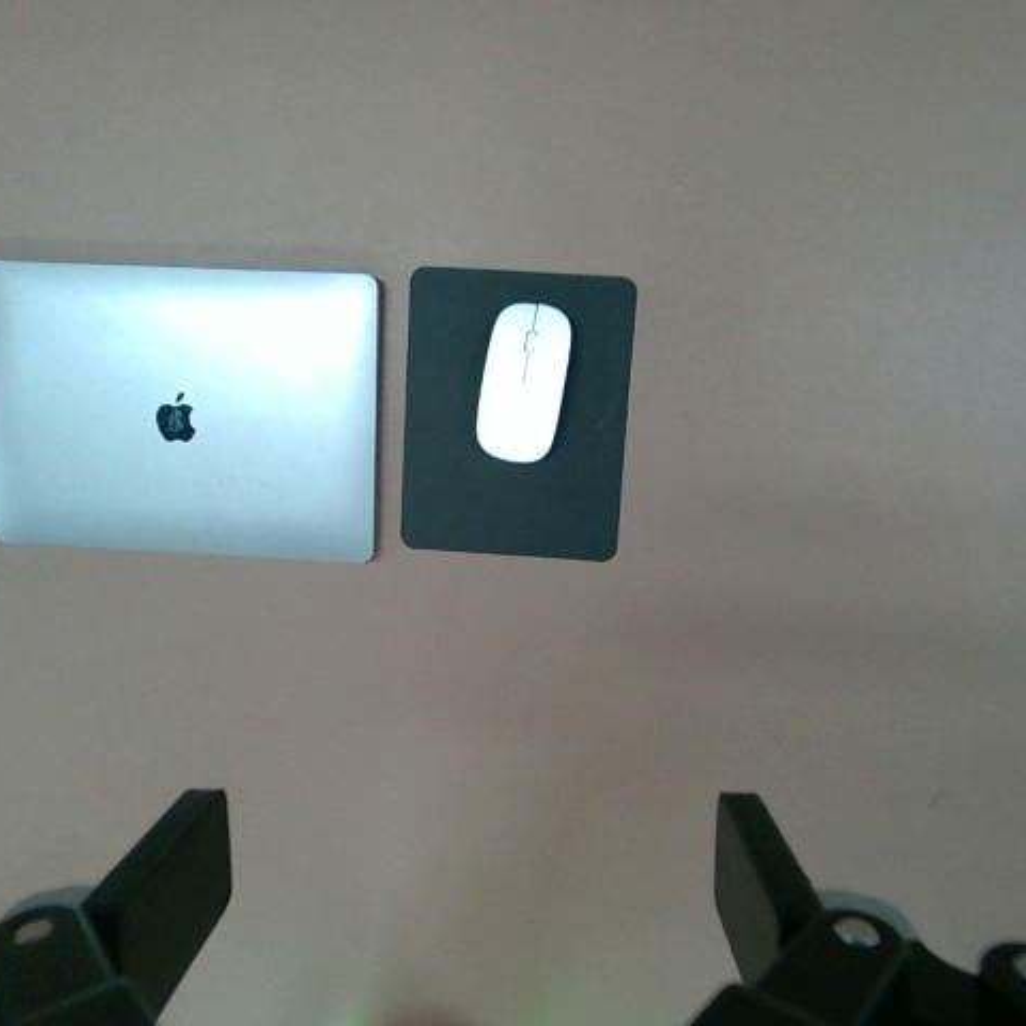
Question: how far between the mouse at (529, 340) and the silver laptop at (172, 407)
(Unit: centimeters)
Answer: 27.0 centimeters.

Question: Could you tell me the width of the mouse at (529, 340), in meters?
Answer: 0.056 meters.

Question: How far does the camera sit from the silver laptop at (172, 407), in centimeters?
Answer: 61.5 centimeters.

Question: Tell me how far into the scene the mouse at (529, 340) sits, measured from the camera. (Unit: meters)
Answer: 0.586 meters.

